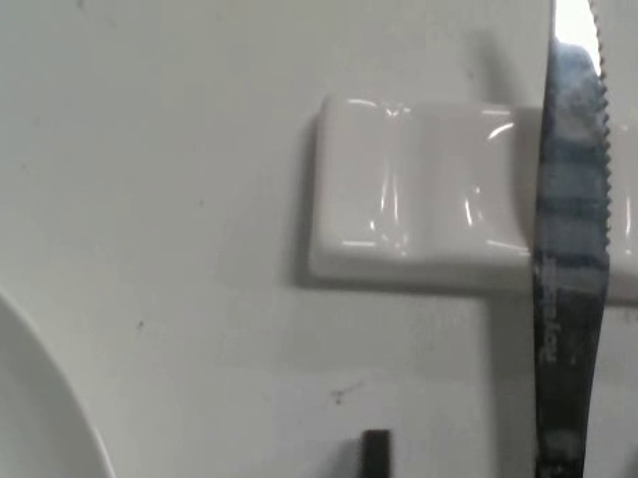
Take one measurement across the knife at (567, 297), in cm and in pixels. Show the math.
Real size ≈ 1.6 cm
Endpoints: (533, 297), (605, 297)
Size in the image = 605 − 533 = 72 px
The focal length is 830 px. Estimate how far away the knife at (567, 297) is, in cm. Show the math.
Depth = focal length × real size ÷ size in the image = 830 × 1.6 ÷ 72 = 18.4 cm
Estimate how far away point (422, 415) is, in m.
0.194
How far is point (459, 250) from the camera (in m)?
0.185
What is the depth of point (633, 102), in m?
0.207
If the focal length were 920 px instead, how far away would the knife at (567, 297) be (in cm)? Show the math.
Depth = focal length × real size ÷ size in the image = 920 × 1.6 ÷ 72 = 20.4 cm
